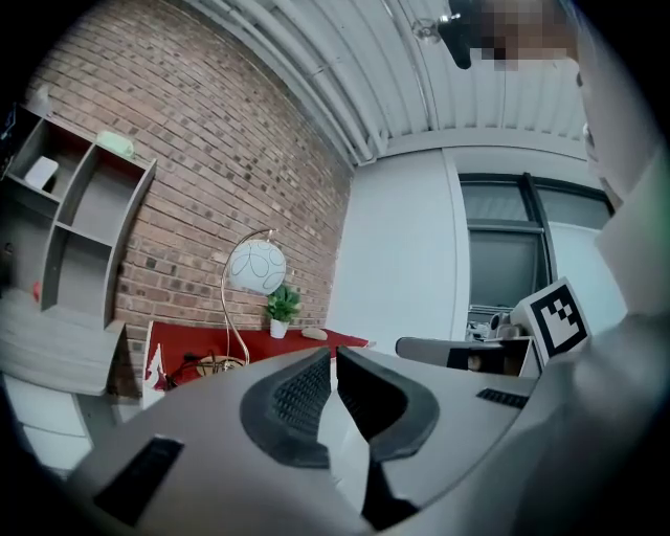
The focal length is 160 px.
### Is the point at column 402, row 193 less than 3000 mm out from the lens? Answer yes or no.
Yes

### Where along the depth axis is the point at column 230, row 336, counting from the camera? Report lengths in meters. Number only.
0.607

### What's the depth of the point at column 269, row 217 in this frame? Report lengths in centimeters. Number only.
90.3

